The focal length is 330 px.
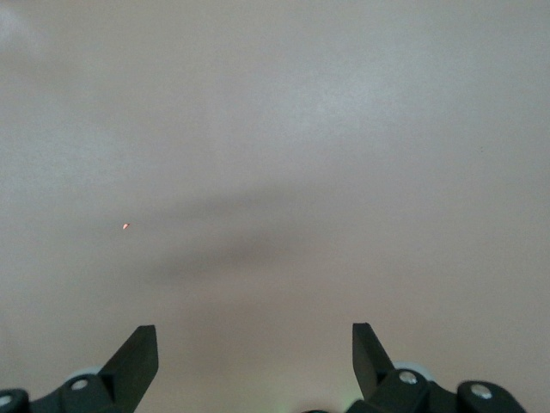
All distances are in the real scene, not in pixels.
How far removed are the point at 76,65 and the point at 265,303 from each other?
0.57 metres

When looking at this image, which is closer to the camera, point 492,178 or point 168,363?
point 492,178

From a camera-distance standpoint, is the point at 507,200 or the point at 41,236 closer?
the point at 507,200

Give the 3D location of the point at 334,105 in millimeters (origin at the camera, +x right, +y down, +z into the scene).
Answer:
(102, -182, 590)

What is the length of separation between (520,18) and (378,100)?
25.9 centimetres

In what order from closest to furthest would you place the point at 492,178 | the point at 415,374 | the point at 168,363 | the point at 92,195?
the point at 415,374 → the point at 492,178 → the point at 92,195 → the point at 168,363

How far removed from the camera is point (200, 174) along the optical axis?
62.6 cm

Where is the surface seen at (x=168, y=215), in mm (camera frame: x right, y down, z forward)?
(-212, 15, 645)

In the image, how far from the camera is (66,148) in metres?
0.63

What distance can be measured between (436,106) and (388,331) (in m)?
0.44

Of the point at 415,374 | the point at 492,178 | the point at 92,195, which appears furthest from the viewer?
the point at 92,195

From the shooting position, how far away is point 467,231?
621 mm

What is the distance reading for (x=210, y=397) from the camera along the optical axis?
71.9cm

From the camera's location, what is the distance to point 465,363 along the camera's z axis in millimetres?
673

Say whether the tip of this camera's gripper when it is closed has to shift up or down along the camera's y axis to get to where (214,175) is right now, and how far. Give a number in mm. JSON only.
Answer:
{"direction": "up", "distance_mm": 120}

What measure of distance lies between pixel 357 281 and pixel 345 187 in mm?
189

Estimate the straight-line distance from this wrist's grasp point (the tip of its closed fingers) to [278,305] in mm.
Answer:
525

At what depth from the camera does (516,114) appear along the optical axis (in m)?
0.58

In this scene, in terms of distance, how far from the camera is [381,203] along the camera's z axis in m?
0.62

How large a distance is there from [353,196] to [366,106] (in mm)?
163

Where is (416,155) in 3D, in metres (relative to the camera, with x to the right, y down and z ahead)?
(0.252, -0.095, 0.600)

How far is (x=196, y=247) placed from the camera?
0.66 metres

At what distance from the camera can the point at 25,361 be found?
72.6 centimetres

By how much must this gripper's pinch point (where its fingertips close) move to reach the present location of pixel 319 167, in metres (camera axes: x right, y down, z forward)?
(0.088, -0.134, 0.449)

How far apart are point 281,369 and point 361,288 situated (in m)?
0.24

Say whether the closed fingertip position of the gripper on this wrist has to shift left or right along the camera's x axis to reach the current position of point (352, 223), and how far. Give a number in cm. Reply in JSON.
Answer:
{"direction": "right", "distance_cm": 15.4}

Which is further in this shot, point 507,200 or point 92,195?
point 92,195
